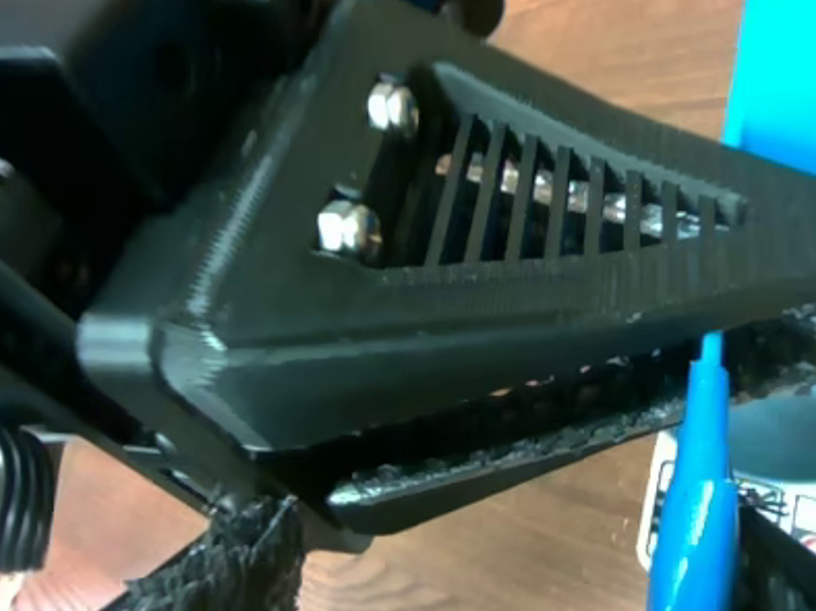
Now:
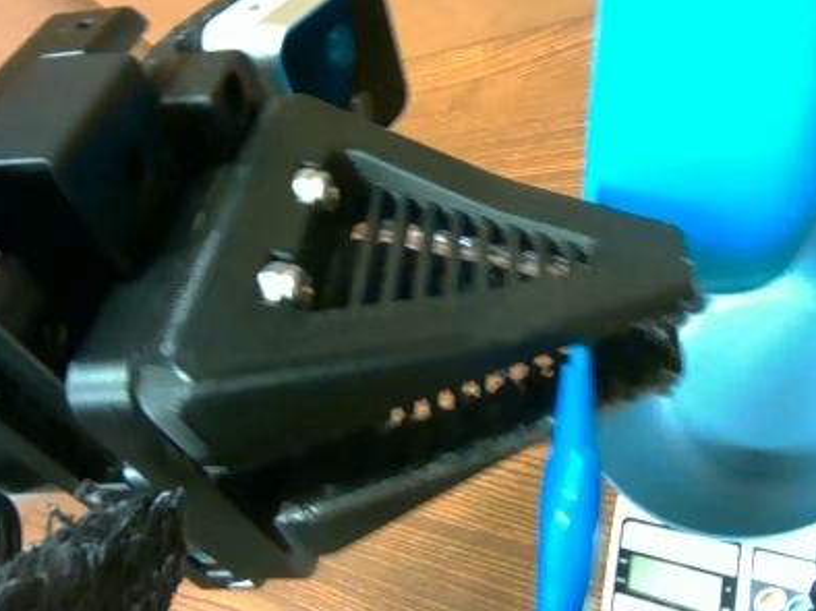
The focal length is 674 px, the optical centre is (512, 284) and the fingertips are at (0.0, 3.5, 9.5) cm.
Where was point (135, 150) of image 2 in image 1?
[173, 49]
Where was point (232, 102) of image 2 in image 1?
out of view
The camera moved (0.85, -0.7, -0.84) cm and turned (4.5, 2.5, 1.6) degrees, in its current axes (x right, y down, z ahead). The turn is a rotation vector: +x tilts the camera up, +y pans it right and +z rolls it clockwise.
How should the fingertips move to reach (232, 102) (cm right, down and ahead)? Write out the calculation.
Same point in image 1: out of view, so can't triangulate
Depth ≈ 11.6 cm
Right of the camera = (x - centre x) * depth / focal length = (232 - 512) * 11.6 / 674 = -4.8 cm
Down from the camera = (y - centre y) * depth / focal length = (102 - 284) * 11.6 / 674 = -3.1 cm
From the fingertips = (right, down, depth) - fingertips = (-4.8, -3.1, 11.6) - (0.0, 3.5, 9.5) = (-4.8, -6.6, 2.1) cm
Between the fingers? no
